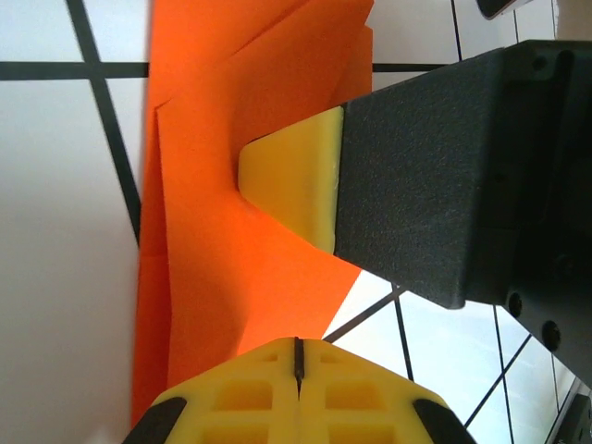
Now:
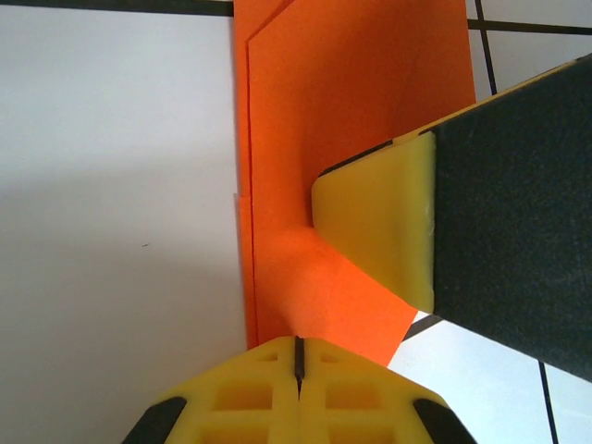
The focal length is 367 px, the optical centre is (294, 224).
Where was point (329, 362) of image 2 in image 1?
on the gripper
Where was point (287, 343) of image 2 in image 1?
on the gripper
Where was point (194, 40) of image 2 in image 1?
[22, 110]
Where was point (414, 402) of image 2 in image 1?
on the gripper
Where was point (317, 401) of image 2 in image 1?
on the gripper
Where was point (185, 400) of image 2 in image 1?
on the gripper
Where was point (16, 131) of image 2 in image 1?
out of view
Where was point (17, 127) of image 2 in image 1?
out of view
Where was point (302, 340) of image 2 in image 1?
on the gripper
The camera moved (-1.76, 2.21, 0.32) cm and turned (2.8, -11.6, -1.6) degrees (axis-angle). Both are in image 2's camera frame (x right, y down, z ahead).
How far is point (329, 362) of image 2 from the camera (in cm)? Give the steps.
Same point in image 1: it moves with the camera, so can't triangulate
Depth ≈ 7.8 cm
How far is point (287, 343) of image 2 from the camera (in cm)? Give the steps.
Same point in image 1: it moves with the camera, so can't triangulate
Depth ≈ 8.6 cm
